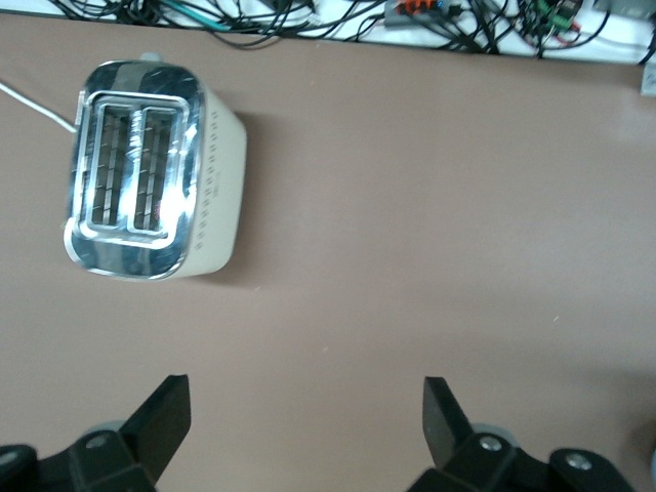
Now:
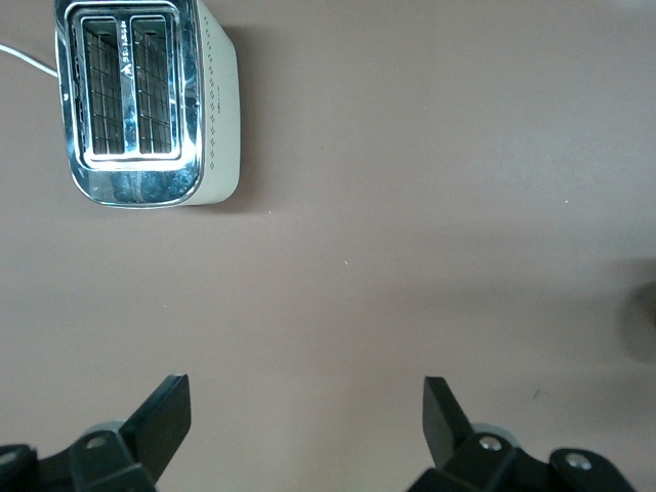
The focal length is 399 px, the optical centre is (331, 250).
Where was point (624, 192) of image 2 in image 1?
[617, 316]
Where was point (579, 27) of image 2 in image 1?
[576, 151]
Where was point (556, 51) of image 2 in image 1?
[553, 170]
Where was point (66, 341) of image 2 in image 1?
[39, 388]
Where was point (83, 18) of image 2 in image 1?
[105, 104]
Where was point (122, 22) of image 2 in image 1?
[136, 111]
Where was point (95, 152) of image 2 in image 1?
[93, 221]
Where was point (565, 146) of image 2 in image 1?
[557, 262]
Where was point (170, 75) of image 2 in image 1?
[170, 163]
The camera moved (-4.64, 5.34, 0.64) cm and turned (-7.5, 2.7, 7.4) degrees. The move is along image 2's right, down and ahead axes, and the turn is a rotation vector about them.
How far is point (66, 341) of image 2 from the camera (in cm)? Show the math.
Match in image 1: (39, 388)
Lens distortion: small
With the camera's turn undone = (39, 388) rotated by (7.5, -2.7, -7.4) degrees = (39, 372)
Parallax in y = 372 - 341 = 31 px
Pixels from centre = 372 - 250 = 122 px
Depth = (focal length * move down - pixels from centre * move ahead) / parallax = (399 * 5.34 - 122 * 0.64) / 31 = (2130.66 - 78.08) / 31 = 2052.58 / 31 = 66.2 cm
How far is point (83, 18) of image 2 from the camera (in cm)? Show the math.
Match in image 1: (105, 104)
Lens distortion: small
With the camera's turn undone = (105, 104) rotated by (7.5, -2.7, -7.4) degrees = (44, 71)
Parallax in y = 71 - 18 = 53 px
Pixels from centre = 71 - 250 = -179 px
Depth = (focal length * move down - pixels from centre * move ahead) / parallax = (399 * 5.34 - (-179) * 0.64) / 53 = (2130.66 - (-114.56)) / 53 = 2245.22 / 53 = 42.4 cm
